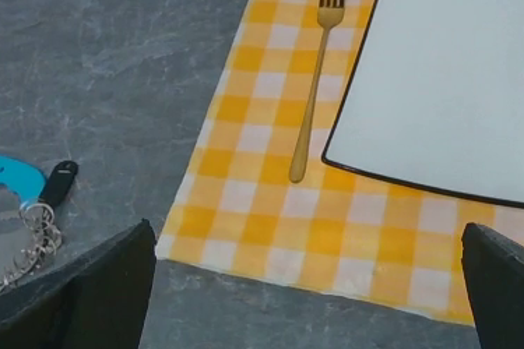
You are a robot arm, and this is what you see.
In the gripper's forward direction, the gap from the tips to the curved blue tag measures 9 in.
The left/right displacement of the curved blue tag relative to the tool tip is 10 in left.
